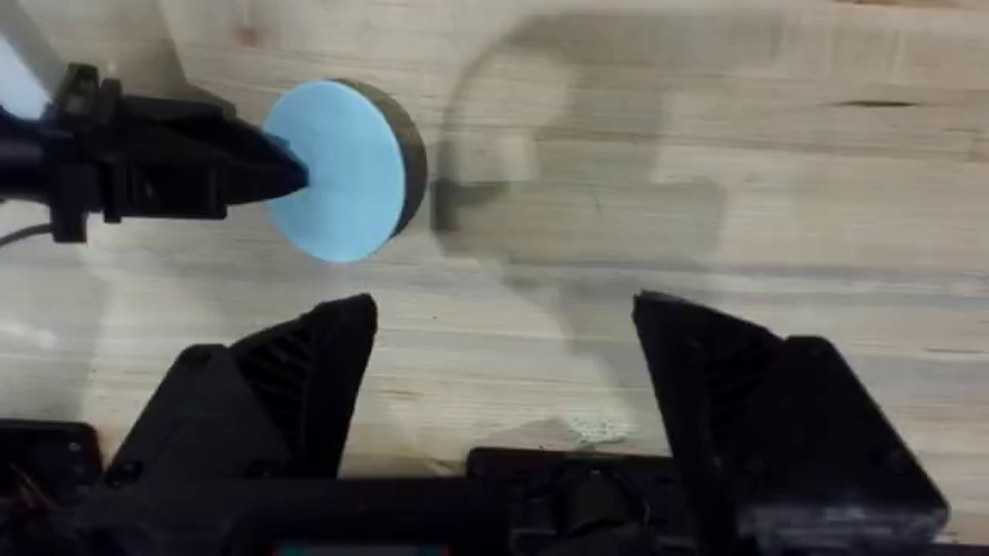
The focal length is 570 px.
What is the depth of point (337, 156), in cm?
35.9
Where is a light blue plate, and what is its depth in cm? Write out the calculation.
Pixel: (337, 216)
Edges: (329, 82), (342, 262)
Apparent size = √((342 − 329)² + (262 − 82)²) = 180 px
Actual size ≈ 11.4 cm
Depth = focal length × actual size ÷ apparent size = 570 × 11.4 ÷ 180 = 36.1 cm
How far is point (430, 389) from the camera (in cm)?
43.3
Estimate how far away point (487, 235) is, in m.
0.395
